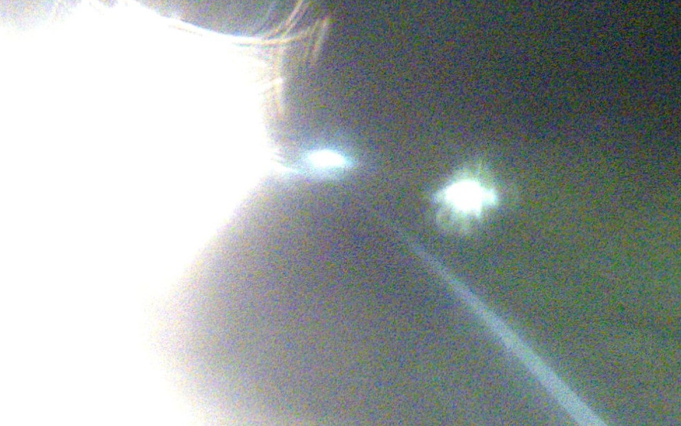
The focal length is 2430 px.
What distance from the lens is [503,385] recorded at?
583 inches

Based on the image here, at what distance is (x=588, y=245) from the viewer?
28.9 m

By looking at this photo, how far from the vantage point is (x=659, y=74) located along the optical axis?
40.8m

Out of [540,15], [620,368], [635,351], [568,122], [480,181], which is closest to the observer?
[620,368]

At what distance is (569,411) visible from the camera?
517 inches

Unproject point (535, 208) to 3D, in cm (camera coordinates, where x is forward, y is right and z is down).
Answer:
(3644, 293, -6)

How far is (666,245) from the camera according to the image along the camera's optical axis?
25.3 meters

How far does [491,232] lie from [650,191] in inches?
86.6

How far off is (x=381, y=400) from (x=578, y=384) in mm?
1458

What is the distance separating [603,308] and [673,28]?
70.5 ft

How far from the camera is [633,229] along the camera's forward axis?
28122mm

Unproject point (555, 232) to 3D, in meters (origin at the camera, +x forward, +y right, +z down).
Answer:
(31.92, 2.82, 0.25)

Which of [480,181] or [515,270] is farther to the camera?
[480,181]

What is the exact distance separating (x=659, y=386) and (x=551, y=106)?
31.9m

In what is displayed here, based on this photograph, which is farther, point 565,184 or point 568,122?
point 568,122

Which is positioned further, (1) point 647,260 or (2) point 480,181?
(2) point 480,181

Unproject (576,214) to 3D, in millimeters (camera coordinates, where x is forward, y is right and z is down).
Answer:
(33228, 3224, 20)

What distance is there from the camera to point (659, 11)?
4144 cm

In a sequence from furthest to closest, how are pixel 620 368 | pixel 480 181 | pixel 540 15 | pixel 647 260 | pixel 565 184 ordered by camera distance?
1. pixel 540 15
2. pixel 565 184
3. pixel 480 181
4. pixel 647 260
5. pixel 620 368

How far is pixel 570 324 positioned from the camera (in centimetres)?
1884

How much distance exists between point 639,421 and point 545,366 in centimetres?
306

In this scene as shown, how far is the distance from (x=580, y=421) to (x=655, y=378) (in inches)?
88.1

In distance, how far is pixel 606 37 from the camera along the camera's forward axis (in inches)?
1968
